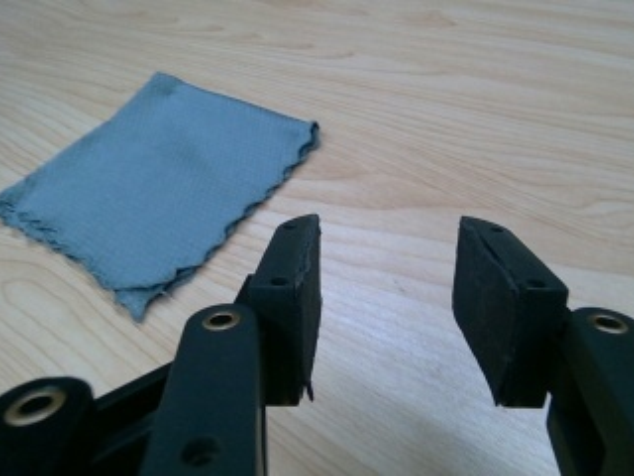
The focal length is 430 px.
Determine whether pixel (496, 332) is positioned farther from the camera than pixel (308, 179).
1: Yes
2: No
=> 2
Estimate the distance that separates pixel (510, 100) and pixel (286, 48).
1: 16cm
2: 23cm
=> 1
How far does pixel (286, 48) lie from the point of view of this shot?
1: 30cm
2: 101cm
3: 45cm
4: 68cm
=> 1
What distance is pixel (615, 114) from the camera at?
1: 21cm
2: 7cm
3: 4cm
4: 12cm
=> 1
camera to pixel (96, 195) distance pls
1: 23cm
2: 13cm
=> 1
Depth of pixel (510, 100) from the viewer?
1: 44cm
2: 23cm
=> 2
